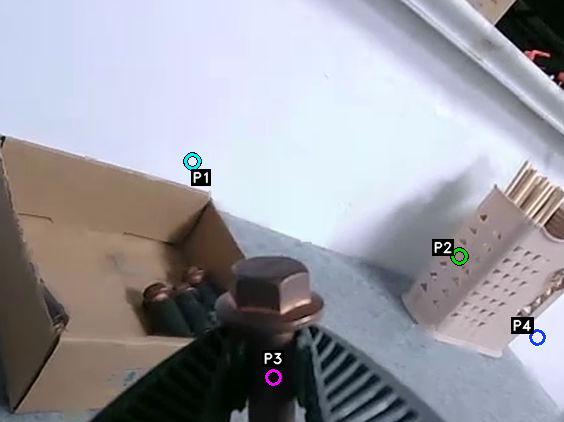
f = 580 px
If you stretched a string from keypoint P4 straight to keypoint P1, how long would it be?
roughly 64.9 cm
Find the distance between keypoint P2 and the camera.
roughly 60.4 cm
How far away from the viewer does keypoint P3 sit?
roughly 12.6 cm
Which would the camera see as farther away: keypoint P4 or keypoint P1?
keypoint P4
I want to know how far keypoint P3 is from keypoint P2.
roughly 51.3 cm
